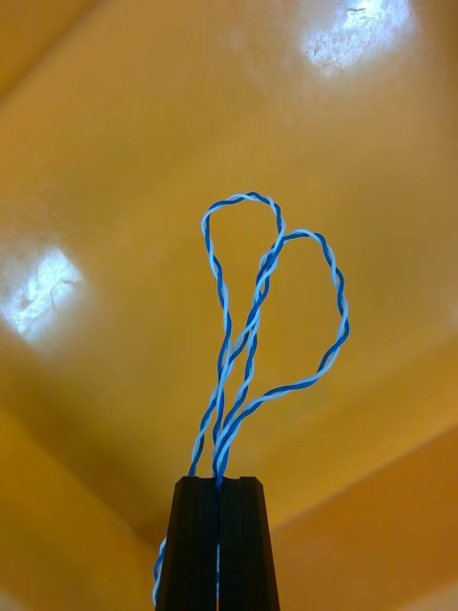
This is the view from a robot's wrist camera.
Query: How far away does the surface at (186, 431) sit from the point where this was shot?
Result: 21.0cm.
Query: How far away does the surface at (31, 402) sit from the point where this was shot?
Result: 20.5cm.
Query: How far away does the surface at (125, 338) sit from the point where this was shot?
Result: 19.3cm.
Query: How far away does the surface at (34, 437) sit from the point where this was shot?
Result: 21.2cm.
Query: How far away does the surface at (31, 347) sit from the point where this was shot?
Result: 19.6cm.
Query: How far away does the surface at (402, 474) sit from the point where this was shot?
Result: 20.8cm.
